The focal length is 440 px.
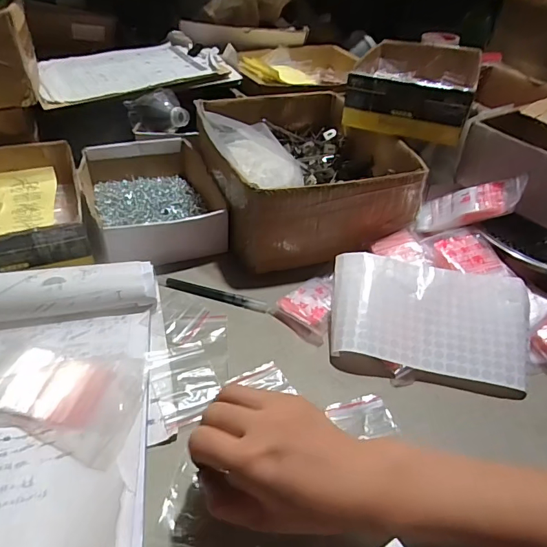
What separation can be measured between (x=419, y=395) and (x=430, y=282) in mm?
130

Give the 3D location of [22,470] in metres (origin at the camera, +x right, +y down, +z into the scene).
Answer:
(-0.201, 0.158, 0.350)

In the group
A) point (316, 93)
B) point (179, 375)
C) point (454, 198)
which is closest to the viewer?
point (179, 375)

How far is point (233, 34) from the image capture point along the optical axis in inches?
38.32

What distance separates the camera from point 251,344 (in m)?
0.484

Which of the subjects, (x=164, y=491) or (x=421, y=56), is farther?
(x=421, y=56)

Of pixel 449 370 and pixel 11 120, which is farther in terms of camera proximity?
pixel 11 120

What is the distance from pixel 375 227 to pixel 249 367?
0.271 meters

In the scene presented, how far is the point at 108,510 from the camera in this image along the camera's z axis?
32.8cm

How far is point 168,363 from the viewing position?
17.37 inches

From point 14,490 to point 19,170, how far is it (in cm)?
51.2

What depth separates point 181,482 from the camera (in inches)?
13.93

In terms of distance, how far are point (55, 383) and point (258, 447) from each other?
0.228m

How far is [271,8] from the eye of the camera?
1066mm

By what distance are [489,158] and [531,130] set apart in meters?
0.104

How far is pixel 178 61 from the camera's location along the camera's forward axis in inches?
34.21

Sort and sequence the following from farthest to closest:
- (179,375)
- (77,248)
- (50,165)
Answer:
(50,165) > (77,248) > (179,375)

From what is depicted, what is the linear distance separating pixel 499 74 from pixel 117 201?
0.995 metres

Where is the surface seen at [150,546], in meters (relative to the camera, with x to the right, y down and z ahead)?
(-0.089, 0.197, 0.316)

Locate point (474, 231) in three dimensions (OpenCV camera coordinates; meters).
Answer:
(0.263, -0.054, 0.569)

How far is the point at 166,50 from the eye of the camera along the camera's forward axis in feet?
3.064

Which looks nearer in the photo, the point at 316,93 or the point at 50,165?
the point at 50,165

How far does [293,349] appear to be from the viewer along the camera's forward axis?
48.2 centimetres
